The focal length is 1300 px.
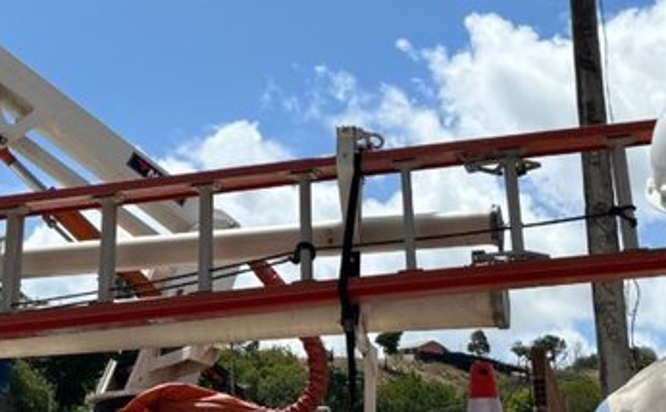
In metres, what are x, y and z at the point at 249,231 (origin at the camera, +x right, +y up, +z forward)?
(-0.32, -0.10, 4.97)

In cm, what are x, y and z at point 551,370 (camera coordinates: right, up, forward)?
(155, -116, 919)

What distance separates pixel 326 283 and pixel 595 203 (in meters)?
0.89

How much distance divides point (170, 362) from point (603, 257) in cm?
296

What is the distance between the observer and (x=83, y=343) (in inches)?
173

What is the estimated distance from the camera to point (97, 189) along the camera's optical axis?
4377mm

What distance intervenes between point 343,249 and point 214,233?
966 millimetres

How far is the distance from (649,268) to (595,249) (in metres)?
0.36

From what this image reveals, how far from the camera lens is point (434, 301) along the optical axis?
3.98m

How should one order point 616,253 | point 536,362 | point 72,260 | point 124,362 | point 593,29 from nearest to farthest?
point 616,253 → point 72,260 → point 124,362 → point 536,362 → point 593,29

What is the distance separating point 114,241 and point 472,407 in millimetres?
1430

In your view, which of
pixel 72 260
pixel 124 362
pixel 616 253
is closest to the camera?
pixel 616 253

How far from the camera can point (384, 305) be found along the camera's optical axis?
4014 mm

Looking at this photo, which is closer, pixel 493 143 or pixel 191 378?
pixel 493 143

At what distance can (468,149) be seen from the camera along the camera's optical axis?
409 cm

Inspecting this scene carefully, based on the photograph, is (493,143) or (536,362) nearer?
(493,143)

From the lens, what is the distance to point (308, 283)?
13.0 ft

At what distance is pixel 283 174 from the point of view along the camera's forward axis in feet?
13.8

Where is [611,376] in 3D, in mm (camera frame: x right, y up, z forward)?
(2161, -1322, 10079)

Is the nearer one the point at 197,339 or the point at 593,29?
the point at 197,339

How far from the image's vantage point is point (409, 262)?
13.2 feet

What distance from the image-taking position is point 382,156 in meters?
4.12

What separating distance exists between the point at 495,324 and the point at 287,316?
2.20 ft
